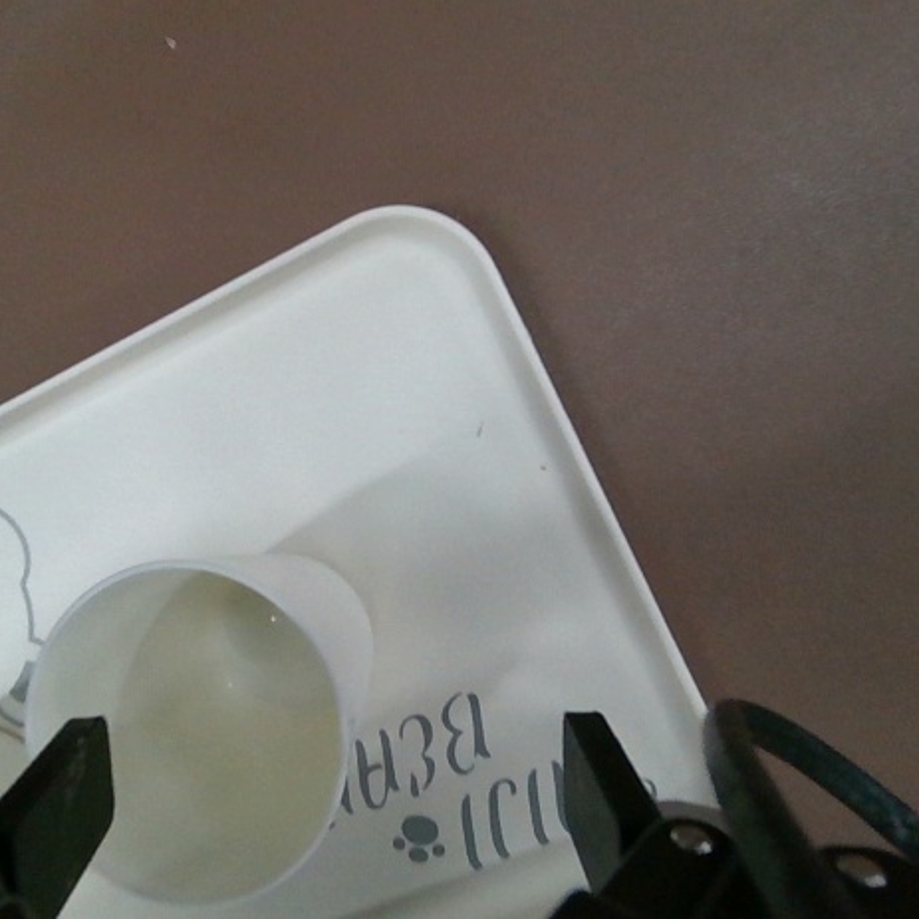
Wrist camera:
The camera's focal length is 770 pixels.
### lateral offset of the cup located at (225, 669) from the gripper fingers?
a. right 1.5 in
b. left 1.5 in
b.

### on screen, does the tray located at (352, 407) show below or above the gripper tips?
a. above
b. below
a.

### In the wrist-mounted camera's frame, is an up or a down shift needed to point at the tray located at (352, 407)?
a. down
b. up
b.

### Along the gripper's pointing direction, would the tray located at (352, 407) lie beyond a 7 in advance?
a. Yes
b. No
b.

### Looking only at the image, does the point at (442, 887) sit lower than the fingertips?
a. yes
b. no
a.

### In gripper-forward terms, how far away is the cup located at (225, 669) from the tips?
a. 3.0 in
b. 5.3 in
a.

